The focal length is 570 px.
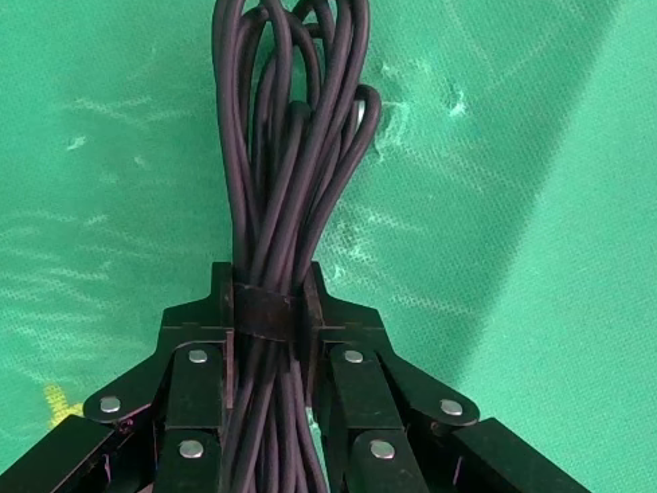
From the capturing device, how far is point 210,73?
0.158 meters

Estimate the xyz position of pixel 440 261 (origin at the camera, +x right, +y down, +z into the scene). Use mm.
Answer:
(33, 5, 185)

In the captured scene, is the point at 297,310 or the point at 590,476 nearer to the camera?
the point at 297,310

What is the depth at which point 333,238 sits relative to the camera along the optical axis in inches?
7.08

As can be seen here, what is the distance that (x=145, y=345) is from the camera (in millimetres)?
178

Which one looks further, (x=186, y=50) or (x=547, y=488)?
(x=186, y=50)

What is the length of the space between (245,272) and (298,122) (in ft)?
0.136

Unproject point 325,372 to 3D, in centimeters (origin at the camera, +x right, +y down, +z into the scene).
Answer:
(-0.1, 2.8, 12.6)

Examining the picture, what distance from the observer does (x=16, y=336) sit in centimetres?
17.4

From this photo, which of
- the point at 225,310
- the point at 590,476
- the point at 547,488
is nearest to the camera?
the point at 547,488

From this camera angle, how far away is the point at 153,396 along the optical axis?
0.103 meters

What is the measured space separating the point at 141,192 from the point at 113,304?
0.038m

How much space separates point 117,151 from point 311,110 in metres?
0.058

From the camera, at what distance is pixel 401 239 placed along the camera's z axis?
18.2cm

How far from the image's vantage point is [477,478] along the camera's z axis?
10.1 centimetres

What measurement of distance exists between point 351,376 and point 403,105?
0.286ft

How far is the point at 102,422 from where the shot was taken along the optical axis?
9.5 cm

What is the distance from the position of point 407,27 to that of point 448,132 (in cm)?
3.1

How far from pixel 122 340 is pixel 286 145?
85 millimetres

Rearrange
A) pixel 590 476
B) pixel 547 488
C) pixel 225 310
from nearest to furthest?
pixel 547 488 < pixel 225 310 < pixel 590 476

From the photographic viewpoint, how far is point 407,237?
0.597 ft

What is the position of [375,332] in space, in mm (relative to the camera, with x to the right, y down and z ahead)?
(10, 20, 135)

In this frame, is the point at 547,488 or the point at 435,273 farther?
the point at 435,273
